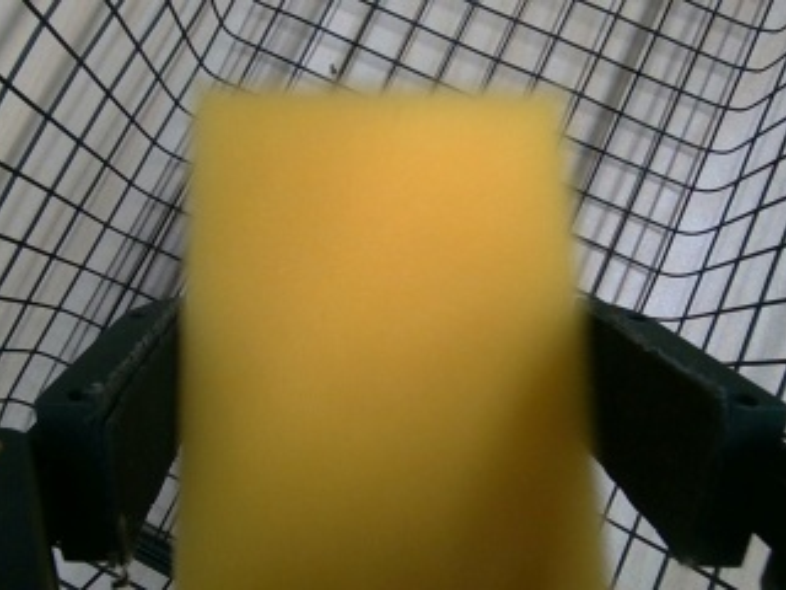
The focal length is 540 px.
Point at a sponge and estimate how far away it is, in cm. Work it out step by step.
Position in the image: (381, 342)
Edges: (182, 339), (580, 339)
Apparent span = 580 - 182 = 398 px
Real span: about 6.2 cm
Depth = focal length * real span / apparent span = 540 * 6.2 / 398 = 8.4 cm
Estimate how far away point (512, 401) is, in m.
0.081
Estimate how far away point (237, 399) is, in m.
0.081
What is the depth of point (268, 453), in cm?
8.0
